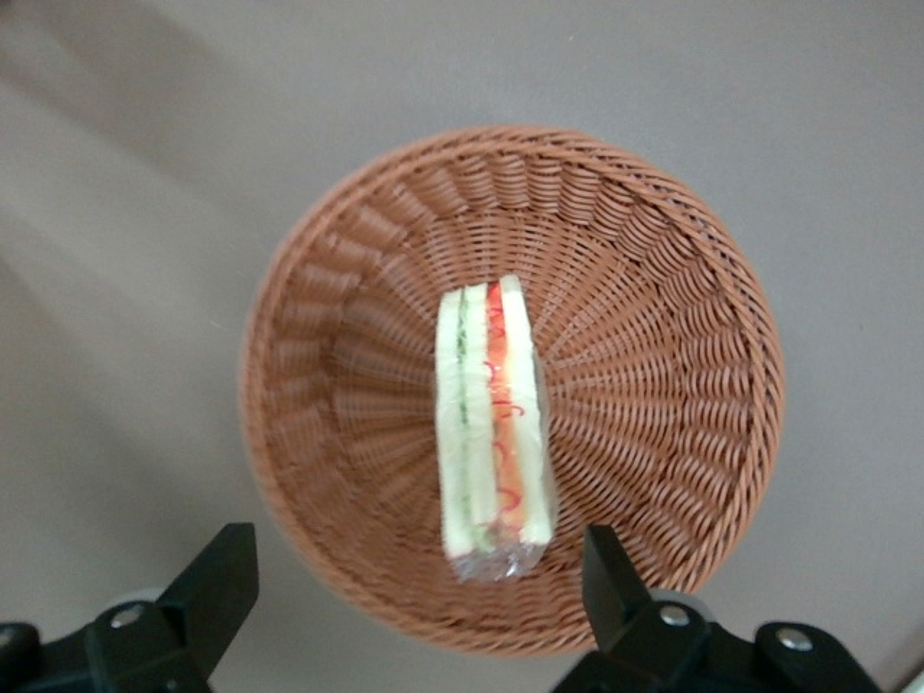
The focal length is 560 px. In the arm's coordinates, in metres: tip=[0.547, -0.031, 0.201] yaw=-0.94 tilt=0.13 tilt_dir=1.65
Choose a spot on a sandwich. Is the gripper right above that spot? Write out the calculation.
Sandwich: pixel (495, 425)
Going straight down, the gripper lands at: (460, 449)
Error right in the picture ~ 0.016 m
Error up in the picture ~ 0.010 m
Picture right, in the arm's axes = (cos(yaw), sin(yaw)) = (cos(-0.94), sin(-0.94)) = (0.590, -0.808)
Picture up, in the arm's axes = (-sin(yaw), cos(yaw)) = (0.808, 0.590)
Move = error right * picture right + error up * picture up = 0.016 * (0.590, -0.808) + 0.010 * (0.808, 0.590) = (0.018, -0.007) m
Target = tip + move = (0.547, -0.031) + (0.018, -0.007) = (0.565, -0.038) m
Length of the move = sqrt(0.018**2 + (-0.007)**2) = 0.019 m
Lined up (within 0.02 m)? 0.019 < 0.02, so yes
